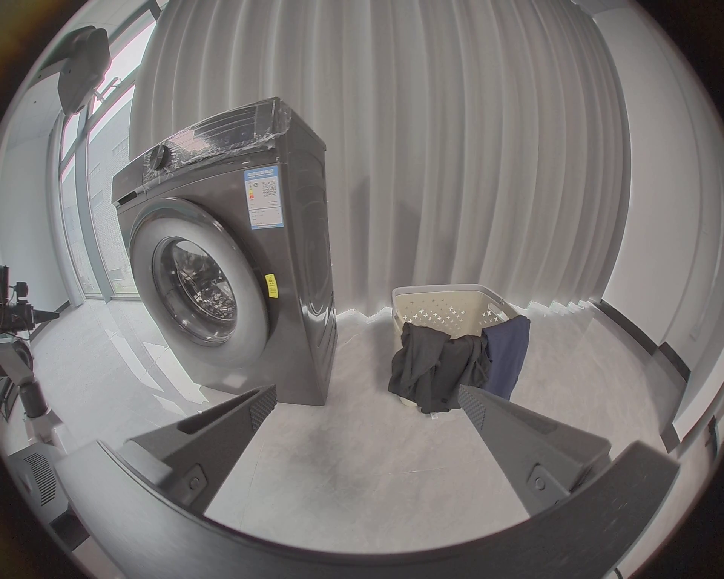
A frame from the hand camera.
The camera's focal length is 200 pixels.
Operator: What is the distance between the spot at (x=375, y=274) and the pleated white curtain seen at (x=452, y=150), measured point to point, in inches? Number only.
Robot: 27.2
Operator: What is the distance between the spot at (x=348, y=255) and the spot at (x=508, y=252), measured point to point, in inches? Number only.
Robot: 34.4
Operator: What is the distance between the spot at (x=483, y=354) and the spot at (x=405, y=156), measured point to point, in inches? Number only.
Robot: 32.5
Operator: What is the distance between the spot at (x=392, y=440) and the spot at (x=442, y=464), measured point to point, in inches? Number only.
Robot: 6.7
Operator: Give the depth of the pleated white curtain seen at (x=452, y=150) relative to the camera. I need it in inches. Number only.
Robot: 28.2
